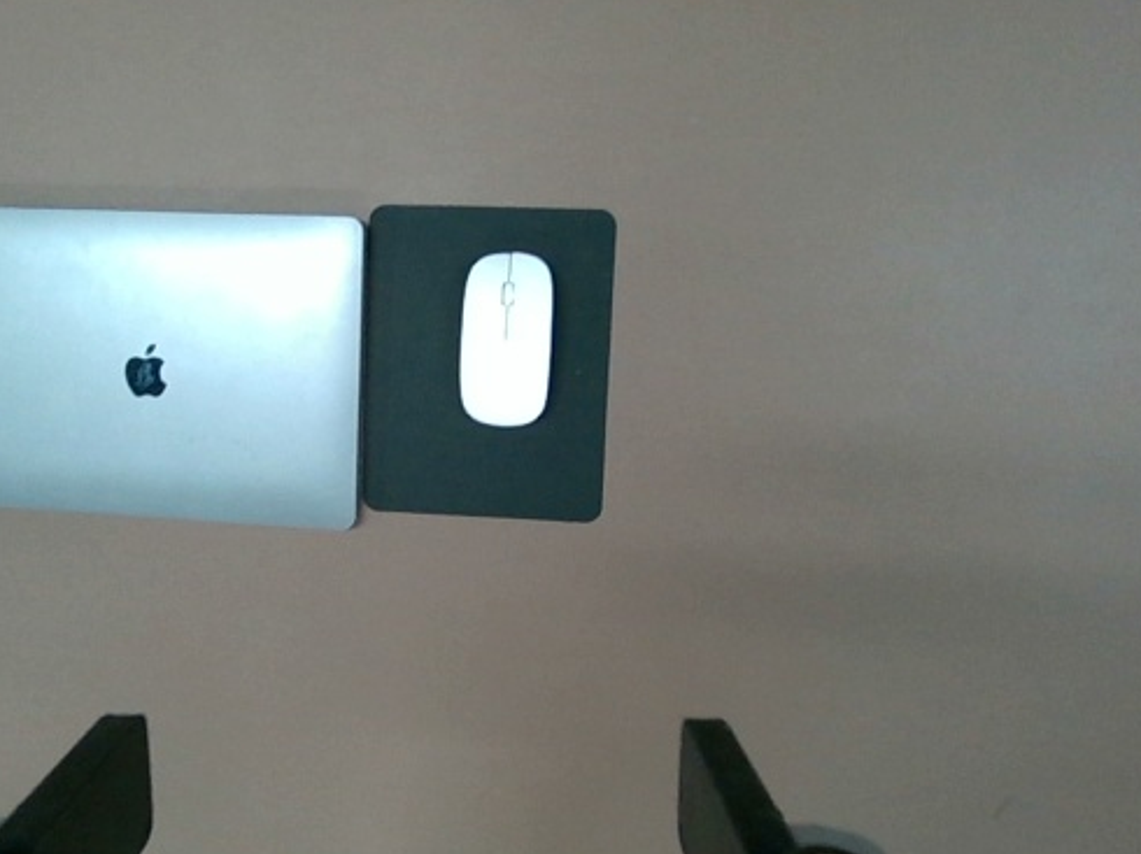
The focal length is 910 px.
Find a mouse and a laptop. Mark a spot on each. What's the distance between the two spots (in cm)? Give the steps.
Mouse: pixel (506, 292), depth: about 58.5 cm
Laptop: pixel (145, 361), depth: about 62.2 cm
Offset across the image: about 25.1 cm
Depth offset = 62.2 - 58.5 = 3.7 cm
Total distance = sqrt(offset across the image^2 + depth offset^2) = sqrt(25.1^2 + 3.7^2) = 25.4 cm
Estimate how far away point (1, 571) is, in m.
0.661
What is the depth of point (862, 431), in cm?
59.1
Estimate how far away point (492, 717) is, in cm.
63.7
